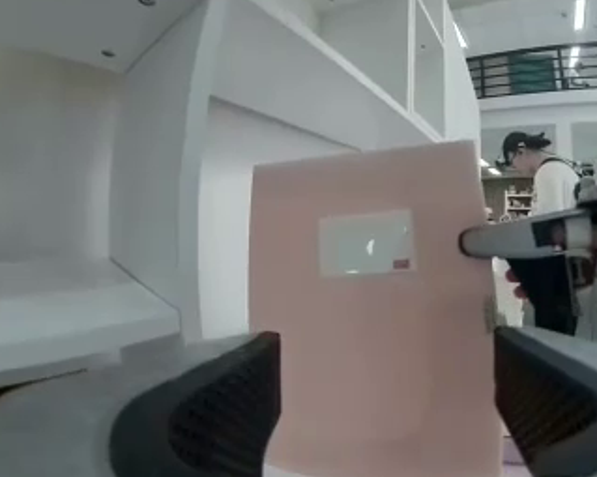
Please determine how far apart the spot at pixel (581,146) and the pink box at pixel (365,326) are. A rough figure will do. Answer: Just about 479 cm.
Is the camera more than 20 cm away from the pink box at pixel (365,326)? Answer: Yes
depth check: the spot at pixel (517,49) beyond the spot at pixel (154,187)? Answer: Yes
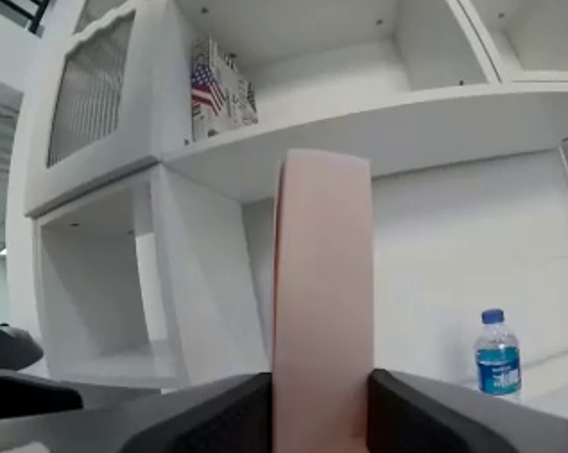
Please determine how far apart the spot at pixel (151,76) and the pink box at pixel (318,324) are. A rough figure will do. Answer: Just about 38 cm.
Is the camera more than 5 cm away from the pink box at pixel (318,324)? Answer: Yes
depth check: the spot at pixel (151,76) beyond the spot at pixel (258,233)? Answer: No
